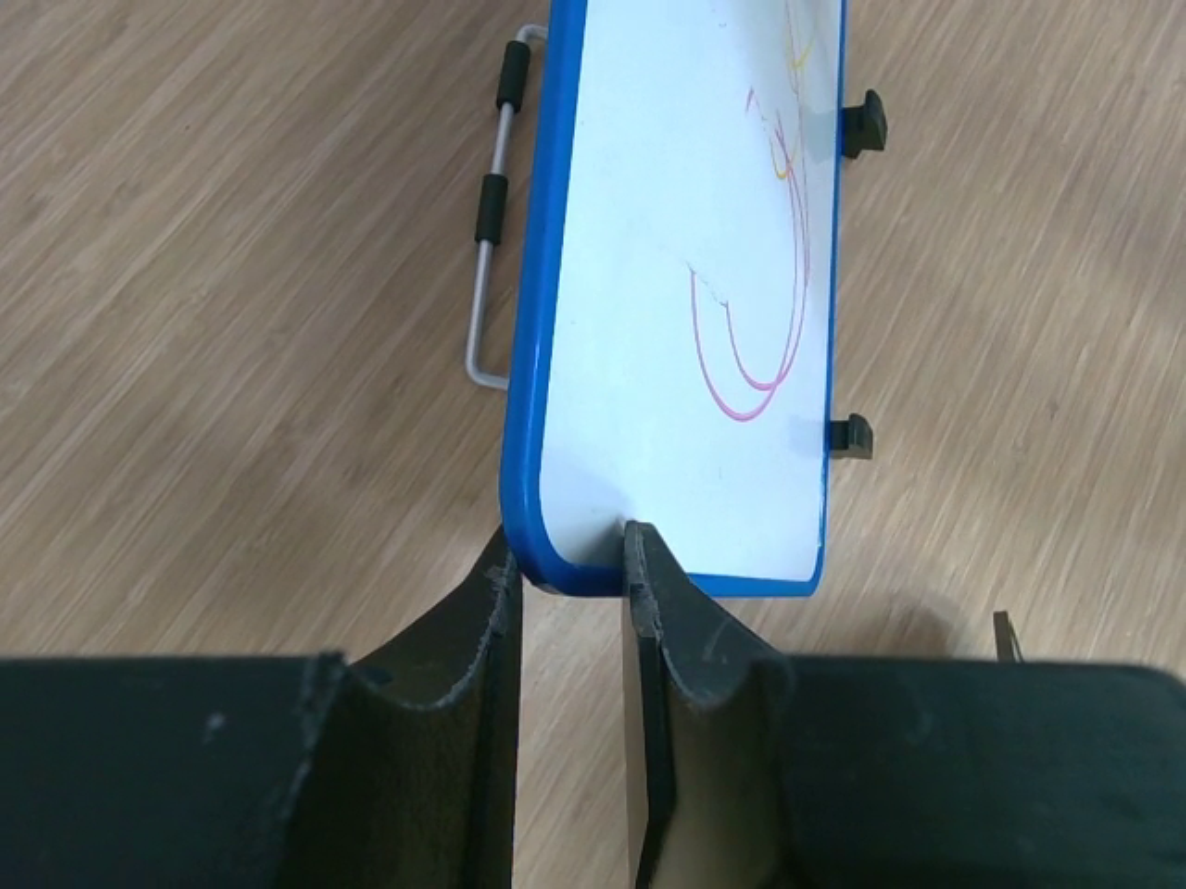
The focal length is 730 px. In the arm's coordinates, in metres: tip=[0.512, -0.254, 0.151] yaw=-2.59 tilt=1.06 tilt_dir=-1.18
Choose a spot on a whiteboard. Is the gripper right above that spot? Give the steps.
Whiteboard: at (669, 406)
Spot straight below the gripper: (578, 537)
Offset right in the picture ~ 0.023 m
Offset up in the picture ~ 0.030 m
Picture right, in the arm's axes = (cos(yaw), sin(yaw)) = (cos(-2.59), sin(-2.59)) = (-0.852, -0.524)
Picture up, in the arm's axes = (-sin(yaw), cos(yaw)) = (0.524, -0.852)
Move = offset right * picture right + offset up * picture up = 0.023 * (-0.852, -0.524) + 0.030 * (0.524, -0.852) = (-0.004, -0.038) m
Target = tip + move = (0.512, -0.254) + (-0.004, -0.038) = (0.508, -0.292) m
Length of the move = sqrt((-0.004)**2 + (-0.038)**2) = 0.038 m
Lined up (within 0.02 m)? 0.038 >= 0.02, so no
